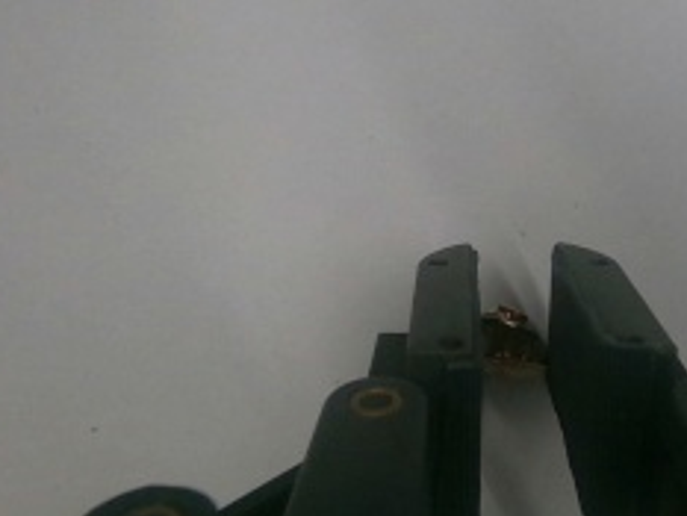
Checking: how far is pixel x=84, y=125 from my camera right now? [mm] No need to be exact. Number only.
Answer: 131
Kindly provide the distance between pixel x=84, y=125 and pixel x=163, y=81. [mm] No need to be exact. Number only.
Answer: 17
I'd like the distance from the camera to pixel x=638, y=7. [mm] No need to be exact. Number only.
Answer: 120
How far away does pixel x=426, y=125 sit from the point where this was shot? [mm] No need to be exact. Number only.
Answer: 121
